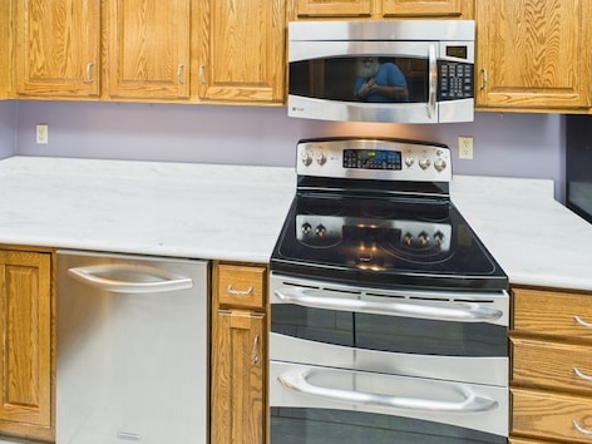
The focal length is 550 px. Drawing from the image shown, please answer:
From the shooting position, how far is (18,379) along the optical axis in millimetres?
2007

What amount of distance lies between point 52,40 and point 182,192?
2.79 ft

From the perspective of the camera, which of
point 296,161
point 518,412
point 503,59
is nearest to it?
point 518,412

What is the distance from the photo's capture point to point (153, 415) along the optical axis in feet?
6.16

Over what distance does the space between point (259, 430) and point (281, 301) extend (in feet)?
1.57

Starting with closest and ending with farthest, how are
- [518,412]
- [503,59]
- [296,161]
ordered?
[518,412] → [503,59] → [296,161]

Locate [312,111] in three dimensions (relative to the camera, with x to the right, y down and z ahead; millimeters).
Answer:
(67, -433, 2170)

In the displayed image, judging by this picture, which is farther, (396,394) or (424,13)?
(424,13)

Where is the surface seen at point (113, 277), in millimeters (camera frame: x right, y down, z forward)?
(-602, 185, 1849)

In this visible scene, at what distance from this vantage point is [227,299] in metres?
1.79

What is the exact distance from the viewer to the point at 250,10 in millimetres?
2243

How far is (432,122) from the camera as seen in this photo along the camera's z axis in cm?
207

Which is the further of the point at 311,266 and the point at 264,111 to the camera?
the point at 264,111

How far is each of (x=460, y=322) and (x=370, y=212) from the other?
0.76 metres

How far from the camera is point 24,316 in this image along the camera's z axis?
1.97 metres

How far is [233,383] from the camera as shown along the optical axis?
1818mm

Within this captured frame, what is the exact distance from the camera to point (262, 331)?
178cm

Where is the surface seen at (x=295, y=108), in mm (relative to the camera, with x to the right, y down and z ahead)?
(-2, -446, 2184)

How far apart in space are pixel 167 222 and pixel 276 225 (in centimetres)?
40

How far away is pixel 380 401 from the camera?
1.62 m

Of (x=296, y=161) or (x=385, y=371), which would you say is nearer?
(x=385, y=371)

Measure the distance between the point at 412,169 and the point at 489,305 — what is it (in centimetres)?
92

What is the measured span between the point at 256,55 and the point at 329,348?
1.24m
